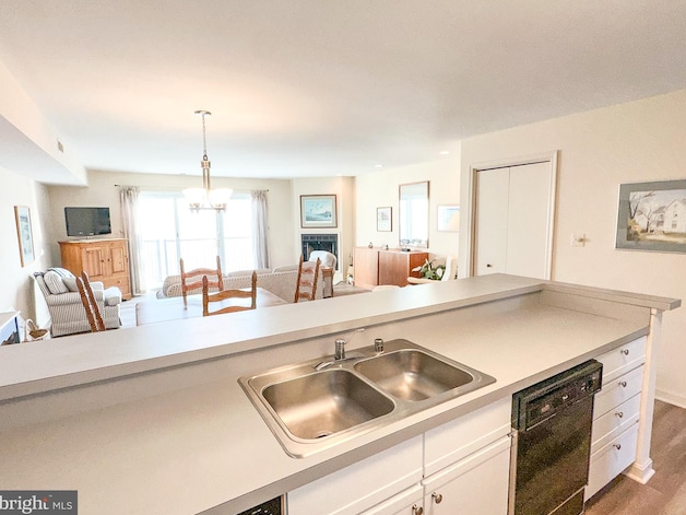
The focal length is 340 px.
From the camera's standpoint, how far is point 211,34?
1.70m

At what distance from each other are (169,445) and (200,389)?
11.7 inches

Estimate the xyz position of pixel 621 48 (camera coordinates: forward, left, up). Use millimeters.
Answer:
(1905, -1542, 1158)

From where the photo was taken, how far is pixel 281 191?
8097 mm

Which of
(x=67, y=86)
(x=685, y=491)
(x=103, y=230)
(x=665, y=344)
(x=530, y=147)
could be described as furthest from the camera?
(x=103, y=230)

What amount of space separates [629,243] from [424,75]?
221 cm

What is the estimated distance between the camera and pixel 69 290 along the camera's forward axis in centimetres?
446

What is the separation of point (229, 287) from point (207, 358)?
10.8ft

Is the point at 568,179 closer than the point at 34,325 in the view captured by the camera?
Yes

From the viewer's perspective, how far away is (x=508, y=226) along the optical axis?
3.79 m

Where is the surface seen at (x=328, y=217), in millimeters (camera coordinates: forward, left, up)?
(7869, 340, 929)

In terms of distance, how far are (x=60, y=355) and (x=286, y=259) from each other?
282 inches

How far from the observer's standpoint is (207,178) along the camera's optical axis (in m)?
3.38

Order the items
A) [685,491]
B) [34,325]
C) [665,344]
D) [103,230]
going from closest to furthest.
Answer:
[685,491]
[665,344]
[34,325]
[103,230]

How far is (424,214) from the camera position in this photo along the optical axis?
20.0 feet

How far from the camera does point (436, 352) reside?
1.50 metres

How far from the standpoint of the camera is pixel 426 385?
147cm

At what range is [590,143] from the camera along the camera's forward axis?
303 centimetres

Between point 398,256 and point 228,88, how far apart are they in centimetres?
427

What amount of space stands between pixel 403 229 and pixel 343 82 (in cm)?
444

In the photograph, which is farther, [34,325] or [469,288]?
[34,325]

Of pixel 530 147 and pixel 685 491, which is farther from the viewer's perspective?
pixel 530 147

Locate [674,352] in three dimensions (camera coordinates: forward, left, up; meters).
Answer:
(2.72, -2.61, -0.75)
